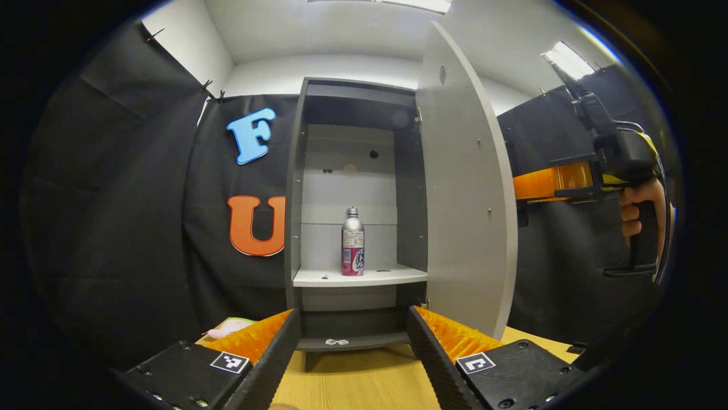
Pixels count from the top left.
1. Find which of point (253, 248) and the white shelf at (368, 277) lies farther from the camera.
point (253, 248)
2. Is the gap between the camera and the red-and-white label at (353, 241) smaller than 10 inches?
no
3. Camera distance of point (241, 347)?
~3.0 inches
